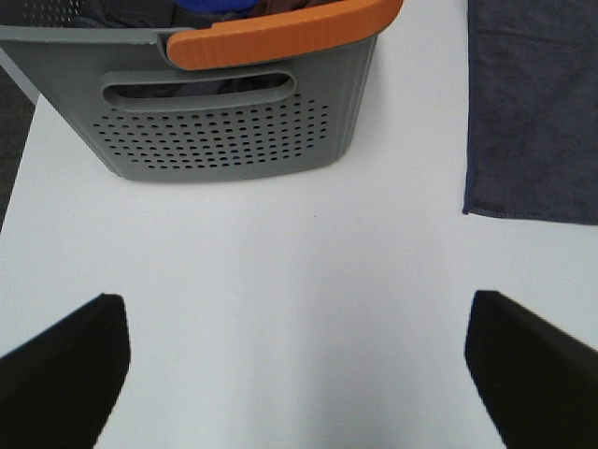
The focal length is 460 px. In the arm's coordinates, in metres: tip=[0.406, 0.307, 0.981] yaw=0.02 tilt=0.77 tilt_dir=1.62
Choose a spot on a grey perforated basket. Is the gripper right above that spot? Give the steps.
Grey perforated basket: at (291, 126)
Spot straight below the gripper: (299, 375)
Error right in the image ≈ -0.006 m
Error up in the image ≈ 0.173 m
Image right, in the arm's axes = (cos(yaw), sin(yaw)) = (cos(0.02), sin(0.02)) = (1.000, 0.020)
Image up, in the arm's axes = (-sin(yaw), cos(yaw)) = (-0.020, 1.000)
Move = error right · image right + error up · image up = -0.006 · (1.000, 0.020) + 0.173 · (-0.020, 1.000) = (-0.009, 0.173) m
Target = tip + move = (0.406, 0.307) + (-0.009, 0.173) = (0.397, 0.480) m
Distance to move = √((-0.009)² + 0.173²) = 0.173 m
Lined up (within 0.02 m)? 0.173 ≥ 0.02, so no
